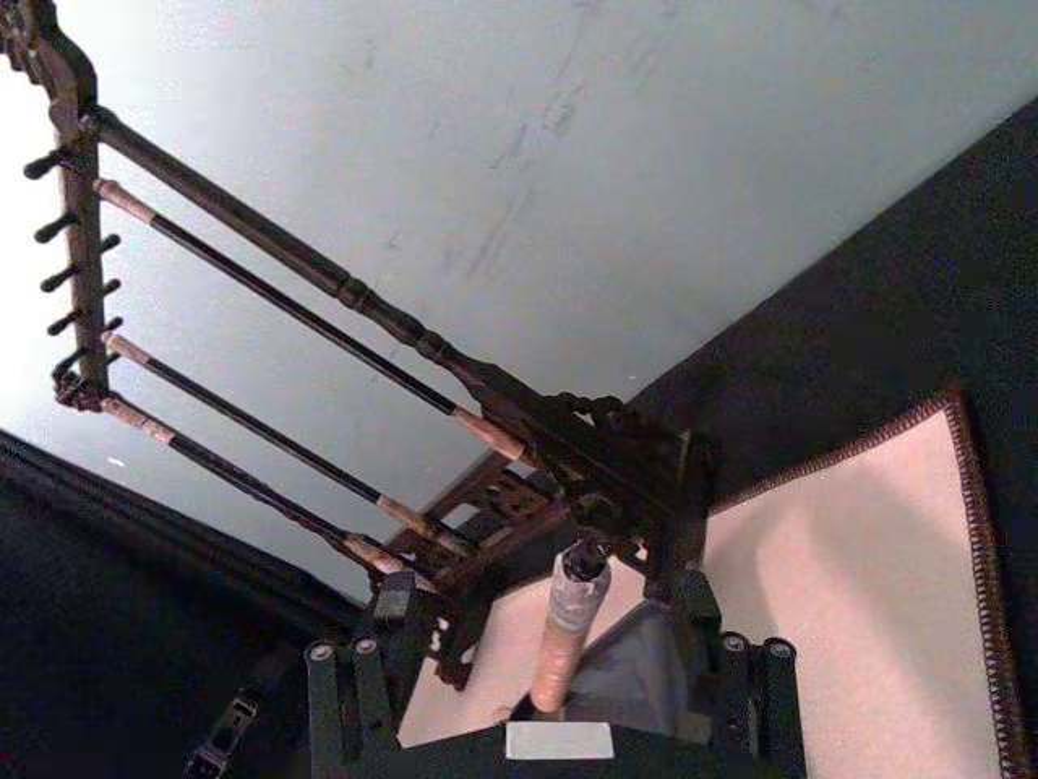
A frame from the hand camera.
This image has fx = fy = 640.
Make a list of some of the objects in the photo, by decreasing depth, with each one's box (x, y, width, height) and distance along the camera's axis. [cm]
black strap with buckle: [185, 644, 117, 135]; 44.6 cm
dark wooden brush rack: [0, 0, 712, 688]; 30.6 cm
beige felt mat: [401, 394, 627, 383]; 21.8 cm

